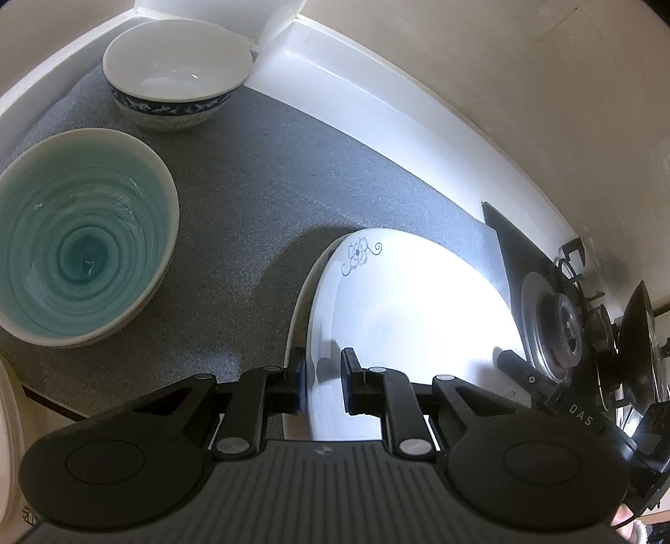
### What is the depth separation between the point at [369, 524] and the point at [374, 304], the farther of the two?
A. 10 centimetres B. 17 centimetres
B.

### What is the depth separation between the point at [248, 18] and the point at [575, 206], the farther of the two?
A. 12 centimetres B. 27 centimetres C. 18 centimetres D. 40 centimetres
B.

### What is the depth separation between the point at [190, 509] and the point at [154, 88], the farther of the two?
A. 2 centimetres B. 5 centimetres C. 18 centimetres D. 9 centimetres
C.

### Kindly provide the distance between the point at [575, 206] and the point at [374, 304].
A. 57 centimetres B. 33 centimetres
A.

### Guess how far the point at [416, 209] is from the lens.
A. 16 centimetres B. 31 centimetres
B.

